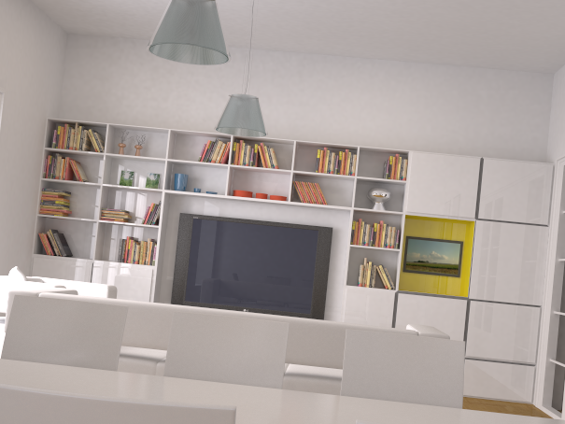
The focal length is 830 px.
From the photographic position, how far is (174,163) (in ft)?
29.7

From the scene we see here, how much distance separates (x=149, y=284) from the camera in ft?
28.6

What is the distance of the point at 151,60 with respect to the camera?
9277 mm

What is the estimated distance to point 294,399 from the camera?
106 inches

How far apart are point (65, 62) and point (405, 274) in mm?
4436

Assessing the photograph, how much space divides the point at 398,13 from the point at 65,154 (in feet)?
13.1

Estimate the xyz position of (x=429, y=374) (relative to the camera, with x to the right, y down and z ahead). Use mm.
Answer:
(577, 638, 3235)

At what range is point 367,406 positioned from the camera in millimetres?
2683

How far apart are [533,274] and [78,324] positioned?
6136 millimetres

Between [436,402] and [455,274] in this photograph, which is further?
[455,274]

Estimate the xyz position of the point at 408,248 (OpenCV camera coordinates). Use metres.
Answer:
(1.35, 0.40, 8.85)

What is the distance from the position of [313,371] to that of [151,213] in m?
4.21

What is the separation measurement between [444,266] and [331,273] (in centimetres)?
121

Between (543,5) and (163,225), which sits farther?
(163,225)

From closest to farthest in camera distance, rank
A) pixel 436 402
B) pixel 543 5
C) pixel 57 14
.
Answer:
pixel 436 402, pixel 543 5, pixel 57 14

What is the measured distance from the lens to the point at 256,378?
325 centimetres

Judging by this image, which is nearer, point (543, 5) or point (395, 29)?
point (543, 5)

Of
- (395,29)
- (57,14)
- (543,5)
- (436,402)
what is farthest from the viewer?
(57,14)

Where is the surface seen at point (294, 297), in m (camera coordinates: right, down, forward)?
(0.13, 0.91, 8.82)

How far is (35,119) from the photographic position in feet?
28.3

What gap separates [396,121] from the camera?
357 inches

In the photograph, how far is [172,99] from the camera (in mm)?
9228

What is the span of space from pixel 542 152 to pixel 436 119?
3.89 ft
